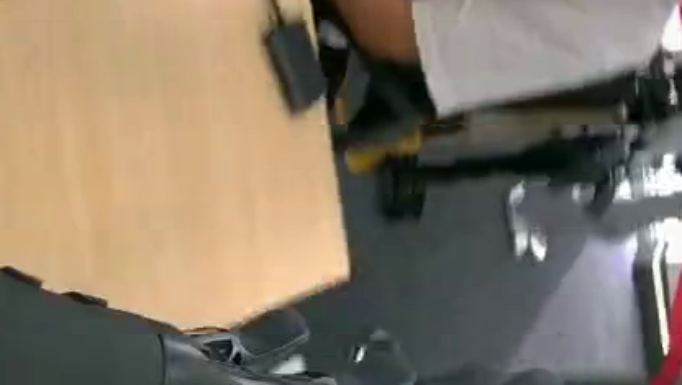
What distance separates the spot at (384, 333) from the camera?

approximately 2.30 m

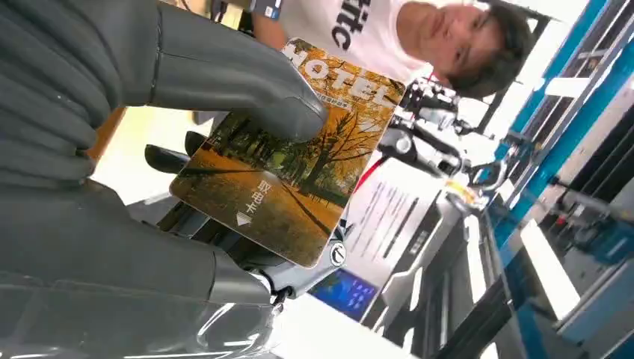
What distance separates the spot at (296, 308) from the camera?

approximately 3.76 m

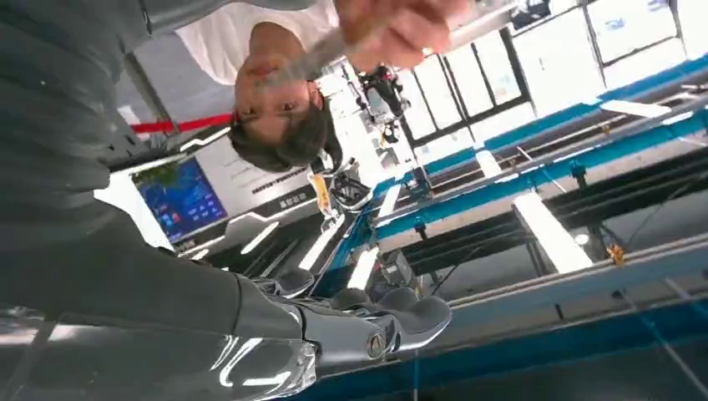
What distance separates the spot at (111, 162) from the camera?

approximately 1.25 m

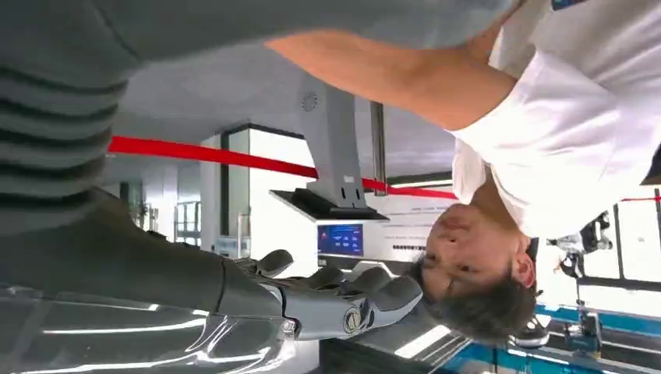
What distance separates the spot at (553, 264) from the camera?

approximately 3.67 m

